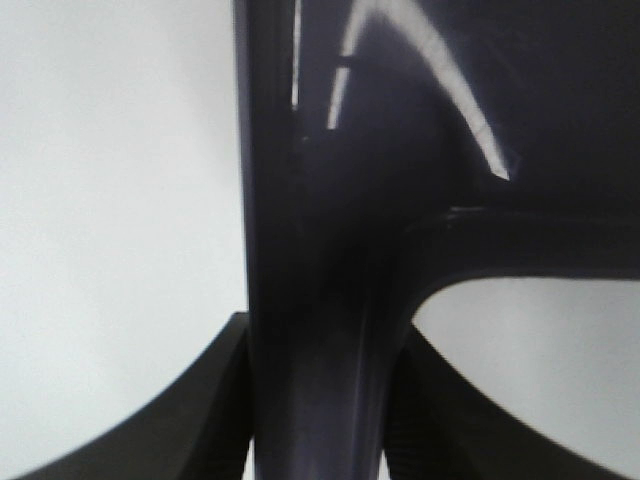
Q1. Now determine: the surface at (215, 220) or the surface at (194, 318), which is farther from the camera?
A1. the surface at (194, 318)

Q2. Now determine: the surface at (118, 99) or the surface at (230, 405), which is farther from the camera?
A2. the surface at (118, 99)

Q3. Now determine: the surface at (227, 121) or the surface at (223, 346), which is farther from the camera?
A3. the surface at (227, 121)

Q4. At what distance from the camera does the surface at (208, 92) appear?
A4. 16.0 cm

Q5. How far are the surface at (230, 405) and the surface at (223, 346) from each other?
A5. 1.3 cm

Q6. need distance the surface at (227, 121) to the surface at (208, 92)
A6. 1.1 cm

